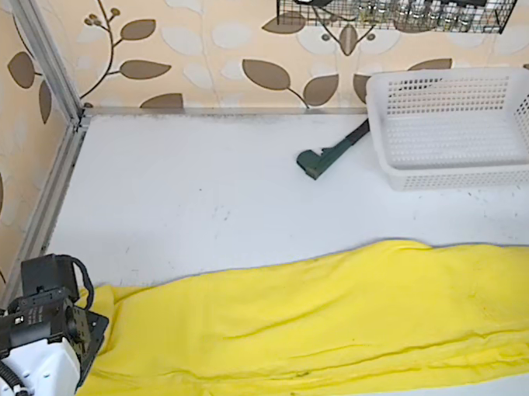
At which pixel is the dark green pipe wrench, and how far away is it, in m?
(313, 163), 1.128 m
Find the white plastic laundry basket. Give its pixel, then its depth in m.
(462, 128), 1.207 m
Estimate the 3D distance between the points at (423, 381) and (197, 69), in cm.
73.5
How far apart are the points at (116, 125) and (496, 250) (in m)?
0.809
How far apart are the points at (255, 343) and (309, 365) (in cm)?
9.6
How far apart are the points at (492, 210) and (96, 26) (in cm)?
83.4
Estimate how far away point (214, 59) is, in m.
1.155
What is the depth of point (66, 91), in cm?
121.0
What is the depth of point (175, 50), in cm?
115.8
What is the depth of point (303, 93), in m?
1.240
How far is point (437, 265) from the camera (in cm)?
96.2
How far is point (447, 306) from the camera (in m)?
0.934
